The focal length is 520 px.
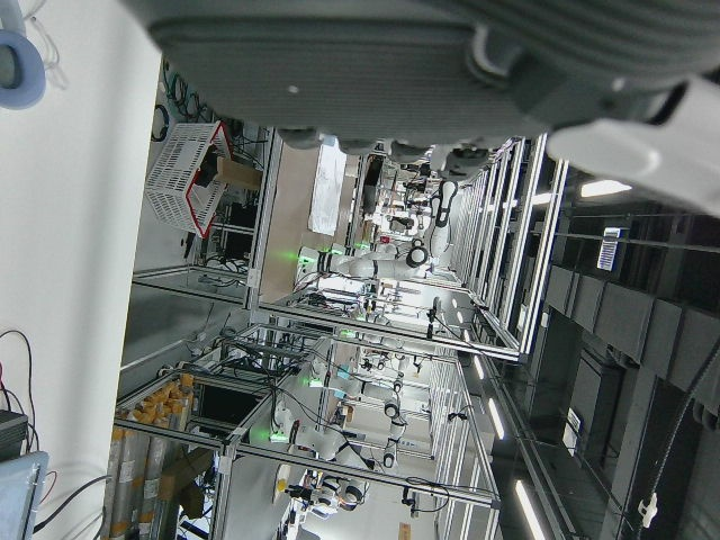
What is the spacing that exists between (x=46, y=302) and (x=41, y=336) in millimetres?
63

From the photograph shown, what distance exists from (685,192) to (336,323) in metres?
2.30

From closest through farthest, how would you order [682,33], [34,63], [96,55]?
[682,33] → [34,63] → [96,55]

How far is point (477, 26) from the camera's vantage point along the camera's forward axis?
8.0cm

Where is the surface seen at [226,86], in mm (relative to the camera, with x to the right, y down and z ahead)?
(-27, -36, 104)

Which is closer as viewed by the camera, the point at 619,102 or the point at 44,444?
the point at 619,102

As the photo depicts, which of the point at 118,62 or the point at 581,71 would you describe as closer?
the point at 581,71

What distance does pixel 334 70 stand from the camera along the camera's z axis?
92 millimetres

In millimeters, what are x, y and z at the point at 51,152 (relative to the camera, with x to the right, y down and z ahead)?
(-529, -196, 883)

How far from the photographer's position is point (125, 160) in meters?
1.02

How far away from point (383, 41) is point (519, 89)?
0.96 inches

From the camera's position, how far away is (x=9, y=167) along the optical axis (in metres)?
0.82

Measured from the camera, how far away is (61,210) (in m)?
0.92

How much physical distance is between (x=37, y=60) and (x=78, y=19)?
0.17 m

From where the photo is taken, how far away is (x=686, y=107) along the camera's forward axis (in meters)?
0.09

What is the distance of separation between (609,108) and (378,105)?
1.61 inches

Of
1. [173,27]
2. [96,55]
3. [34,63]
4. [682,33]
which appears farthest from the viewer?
[96,55]

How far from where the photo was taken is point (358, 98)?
99mm

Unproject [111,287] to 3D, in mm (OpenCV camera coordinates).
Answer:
(-500, 39, 1041)

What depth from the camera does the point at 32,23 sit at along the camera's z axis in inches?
31.57

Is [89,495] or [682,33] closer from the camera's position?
[682,33]

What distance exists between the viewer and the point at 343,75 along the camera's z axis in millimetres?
93

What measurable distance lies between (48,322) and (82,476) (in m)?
0.34
